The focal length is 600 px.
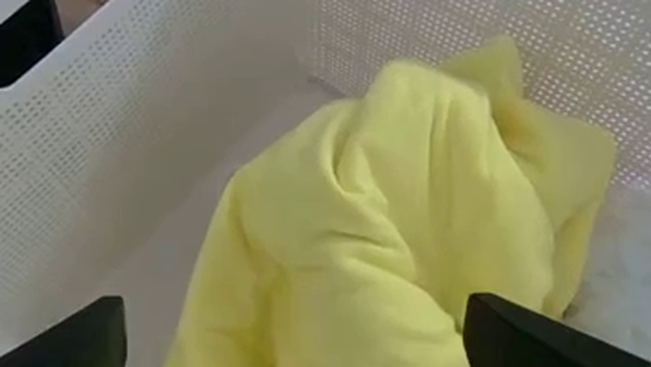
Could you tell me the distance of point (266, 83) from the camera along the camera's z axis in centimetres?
38.0

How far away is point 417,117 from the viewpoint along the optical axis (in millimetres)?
220

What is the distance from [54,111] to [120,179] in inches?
2.69

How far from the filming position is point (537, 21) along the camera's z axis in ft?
0.892

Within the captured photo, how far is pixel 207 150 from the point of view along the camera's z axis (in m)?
0.364

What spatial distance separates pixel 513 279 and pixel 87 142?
0.632ft

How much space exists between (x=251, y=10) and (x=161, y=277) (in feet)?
0.539

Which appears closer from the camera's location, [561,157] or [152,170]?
[561,157]

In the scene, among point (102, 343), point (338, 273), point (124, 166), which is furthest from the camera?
point (124, 166)

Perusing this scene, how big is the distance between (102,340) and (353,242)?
131mm

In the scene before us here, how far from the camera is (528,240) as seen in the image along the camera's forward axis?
0.219 meters

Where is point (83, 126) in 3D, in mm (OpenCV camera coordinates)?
(-111, -27, 264)

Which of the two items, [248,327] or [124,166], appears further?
[124,166]

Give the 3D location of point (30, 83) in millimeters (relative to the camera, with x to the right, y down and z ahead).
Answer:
(-118, -40, 227)

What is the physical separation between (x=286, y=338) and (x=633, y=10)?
0.184 metres

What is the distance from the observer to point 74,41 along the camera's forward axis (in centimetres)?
23.5

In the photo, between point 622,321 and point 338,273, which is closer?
point 338,273

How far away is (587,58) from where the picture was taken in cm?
27.1

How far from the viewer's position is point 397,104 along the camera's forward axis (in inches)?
8.73

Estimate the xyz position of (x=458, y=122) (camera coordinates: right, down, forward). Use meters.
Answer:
(0.046, -0.021, 0.221)

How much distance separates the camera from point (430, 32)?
1.037ft

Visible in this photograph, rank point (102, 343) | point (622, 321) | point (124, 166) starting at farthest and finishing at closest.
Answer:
point (124, 166) → point (622, 321) → point (102, 343)

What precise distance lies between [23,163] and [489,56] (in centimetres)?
20.3
